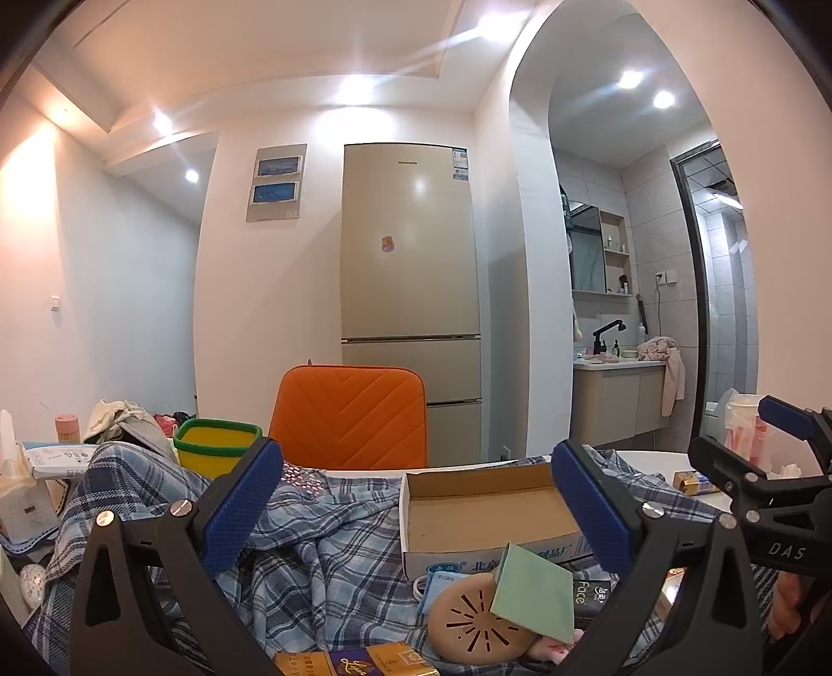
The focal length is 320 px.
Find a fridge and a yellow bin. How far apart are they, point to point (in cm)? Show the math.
Fridge: pixel (408, 257), depth ≈ 116.1 cm
Yellow bin: pixel (209, 446), depth ≈ 36.1 cm
Offset across the image ≈ 54.2 cm
Depth offset = 116.1 - 36.1 = 80.0 cm
Distance = sqrt(offset across the image^2 + depth offset^2) = sqrt(54.2^2 + 80.0^2) = 96.6 cm
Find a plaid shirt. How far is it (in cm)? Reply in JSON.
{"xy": [316, 578], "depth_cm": 21.7}
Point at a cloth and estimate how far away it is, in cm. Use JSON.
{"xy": [660, 348], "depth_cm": 144.9}
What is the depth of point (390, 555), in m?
0.295
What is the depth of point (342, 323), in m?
1.132
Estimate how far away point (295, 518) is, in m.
0.309
